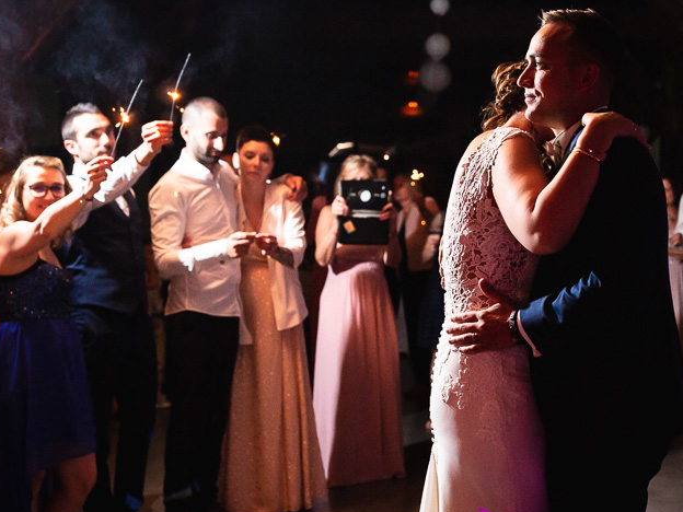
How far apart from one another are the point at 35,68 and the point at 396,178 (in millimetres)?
2564

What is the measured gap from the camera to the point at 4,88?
4.80 metres

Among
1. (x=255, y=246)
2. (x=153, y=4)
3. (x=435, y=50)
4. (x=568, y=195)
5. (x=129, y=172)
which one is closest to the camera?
(x=568, y=195)

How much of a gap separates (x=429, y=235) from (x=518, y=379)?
13.6 ft

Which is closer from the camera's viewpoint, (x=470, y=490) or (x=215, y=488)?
(x=470, y=490)

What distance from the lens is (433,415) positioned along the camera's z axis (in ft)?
6.20

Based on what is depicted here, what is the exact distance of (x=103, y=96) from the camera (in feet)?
20.0

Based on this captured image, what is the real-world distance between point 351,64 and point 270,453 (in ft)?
26.6

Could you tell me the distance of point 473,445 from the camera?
70.5 inches

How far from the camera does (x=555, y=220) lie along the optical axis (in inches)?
63.7

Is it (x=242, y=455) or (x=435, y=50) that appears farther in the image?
(x=435, y=50)

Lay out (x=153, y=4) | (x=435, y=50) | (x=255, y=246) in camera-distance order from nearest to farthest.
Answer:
(x=255, y=246), (x=153, y=4), (x=435, y=50)

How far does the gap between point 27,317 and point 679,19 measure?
6.90 metres

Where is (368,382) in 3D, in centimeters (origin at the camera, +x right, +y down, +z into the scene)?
(13, 61, 428)

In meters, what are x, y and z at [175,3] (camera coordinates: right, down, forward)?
(-1.27, -1.93, 6.95)

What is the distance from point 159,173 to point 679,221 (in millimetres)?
5143

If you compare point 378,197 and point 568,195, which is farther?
point 378,197

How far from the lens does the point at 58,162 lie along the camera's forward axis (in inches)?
116

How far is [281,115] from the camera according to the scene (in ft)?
35.3

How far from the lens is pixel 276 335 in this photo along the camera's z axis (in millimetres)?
3795

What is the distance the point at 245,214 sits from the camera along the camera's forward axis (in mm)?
3934

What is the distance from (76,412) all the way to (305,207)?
5.94m

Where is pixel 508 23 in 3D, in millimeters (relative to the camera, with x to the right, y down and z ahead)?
(1763, -2454, 9450)
